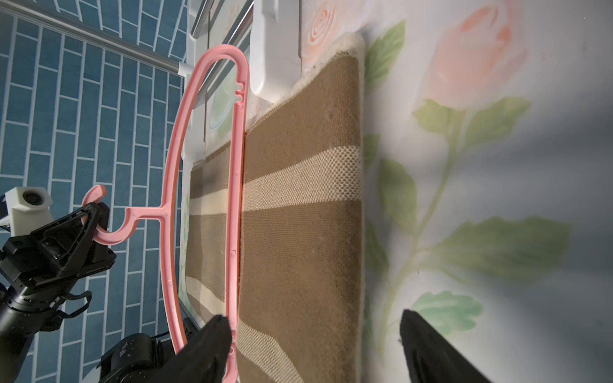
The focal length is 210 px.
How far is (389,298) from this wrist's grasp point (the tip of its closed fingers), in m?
0.08

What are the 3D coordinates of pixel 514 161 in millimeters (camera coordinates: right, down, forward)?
(98, -17, 103)

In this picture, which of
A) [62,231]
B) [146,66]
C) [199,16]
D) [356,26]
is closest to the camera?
[356,26]

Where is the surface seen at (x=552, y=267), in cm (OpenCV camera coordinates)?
(10.4, 2.8, 9.2)

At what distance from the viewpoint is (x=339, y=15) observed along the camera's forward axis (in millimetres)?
194

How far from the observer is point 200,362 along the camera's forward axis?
0.231 feet

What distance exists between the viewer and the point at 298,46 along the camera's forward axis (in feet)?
0.75

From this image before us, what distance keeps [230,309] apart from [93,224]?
211 mm

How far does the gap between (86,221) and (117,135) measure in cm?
53.2

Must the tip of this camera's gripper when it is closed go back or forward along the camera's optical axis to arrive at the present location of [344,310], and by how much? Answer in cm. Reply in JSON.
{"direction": "forward", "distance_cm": 3.8}

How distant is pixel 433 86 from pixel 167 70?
34.60 inches

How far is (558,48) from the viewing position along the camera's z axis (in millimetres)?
94

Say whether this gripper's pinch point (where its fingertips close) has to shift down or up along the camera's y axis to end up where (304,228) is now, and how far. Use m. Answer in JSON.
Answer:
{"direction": "up", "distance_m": 0.029}

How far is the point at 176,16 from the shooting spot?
587 millimetres

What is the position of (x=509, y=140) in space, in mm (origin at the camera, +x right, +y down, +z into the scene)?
(98, -26, 105)

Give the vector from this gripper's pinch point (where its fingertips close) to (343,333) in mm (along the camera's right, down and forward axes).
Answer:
(20, 26, 36)

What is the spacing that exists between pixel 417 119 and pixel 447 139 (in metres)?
0.02

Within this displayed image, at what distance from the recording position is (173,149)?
11.55 inches

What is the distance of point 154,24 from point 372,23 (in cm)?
73.6

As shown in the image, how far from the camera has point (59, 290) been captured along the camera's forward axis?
275 millimetres

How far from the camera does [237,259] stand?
249 mm

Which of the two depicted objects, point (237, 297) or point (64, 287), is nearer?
point (237, 297)

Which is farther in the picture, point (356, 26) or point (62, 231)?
point (62, 231)

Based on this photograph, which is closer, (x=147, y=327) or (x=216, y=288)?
(x=216, y=288)

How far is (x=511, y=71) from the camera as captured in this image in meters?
0.11

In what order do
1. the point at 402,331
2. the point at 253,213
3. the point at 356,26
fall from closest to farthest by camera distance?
1. the point at 402,331
2. the point at 356,26
3. the point at 253,213

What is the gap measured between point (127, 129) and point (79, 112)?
107 millimetres
